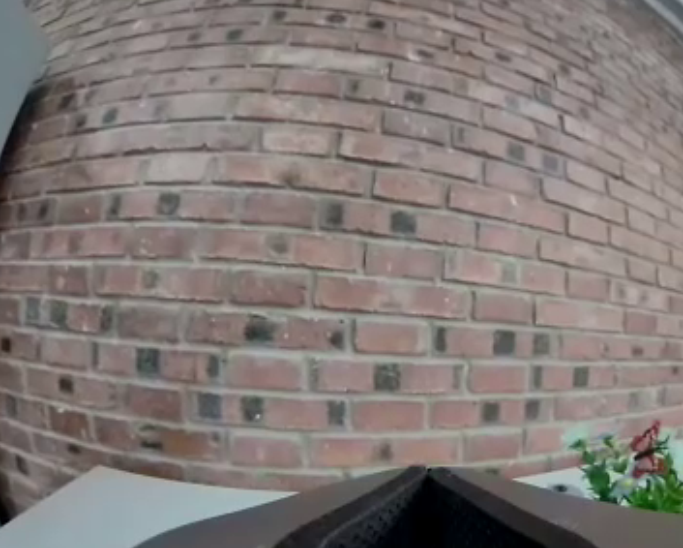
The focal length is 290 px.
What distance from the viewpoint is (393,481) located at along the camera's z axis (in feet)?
0.255

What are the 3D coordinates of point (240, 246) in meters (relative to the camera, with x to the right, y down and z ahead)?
(-0.145, -0.040, 0.433)

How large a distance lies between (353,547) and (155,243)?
0.488m

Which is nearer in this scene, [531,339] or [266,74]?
[531,339]

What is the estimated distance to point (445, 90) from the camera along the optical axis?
0.477 m

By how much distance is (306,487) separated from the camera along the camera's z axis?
1.216ft

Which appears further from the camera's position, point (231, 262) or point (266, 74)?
point (266, 74)

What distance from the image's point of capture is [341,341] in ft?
1.342

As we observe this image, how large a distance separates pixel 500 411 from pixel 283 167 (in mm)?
512

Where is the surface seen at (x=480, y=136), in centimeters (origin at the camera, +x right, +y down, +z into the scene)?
(23.0, -25.1, 46.3)

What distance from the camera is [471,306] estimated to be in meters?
0.417

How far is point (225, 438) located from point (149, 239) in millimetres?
314

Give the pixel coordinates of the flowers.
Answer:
(664, 467)

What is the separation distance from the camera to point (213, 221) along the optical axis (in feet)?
1.441

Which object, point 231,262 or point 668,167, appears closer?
point 231,262

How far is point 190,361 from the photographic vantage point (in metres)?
0.407

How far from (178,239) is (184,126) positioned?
19.1 cm

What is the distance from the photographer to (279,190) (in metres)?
0.446
